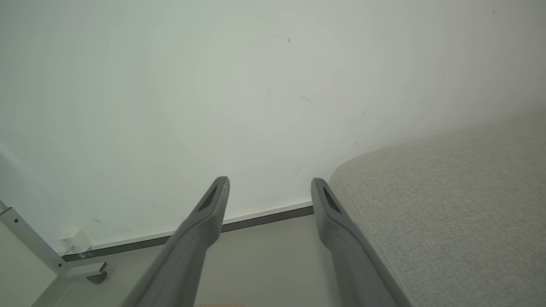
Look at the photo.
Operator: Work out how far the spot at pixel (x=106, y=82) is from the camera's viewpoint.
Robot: 588 mm
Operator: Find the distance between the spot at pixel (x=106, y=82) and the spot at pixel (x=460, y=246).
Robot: 850 mm
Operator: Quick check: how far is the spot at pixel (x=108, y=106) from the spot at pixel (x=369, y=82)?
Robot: 781 mm
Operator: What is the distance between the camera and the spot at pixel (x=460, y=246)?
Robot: 217 mm
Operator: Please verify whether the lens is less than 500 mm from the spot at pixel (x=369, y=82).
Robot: no
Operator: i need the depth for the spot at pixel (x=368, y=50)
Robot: 558 mm
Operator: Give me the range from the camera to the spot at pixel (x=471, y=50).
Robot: 551 mm
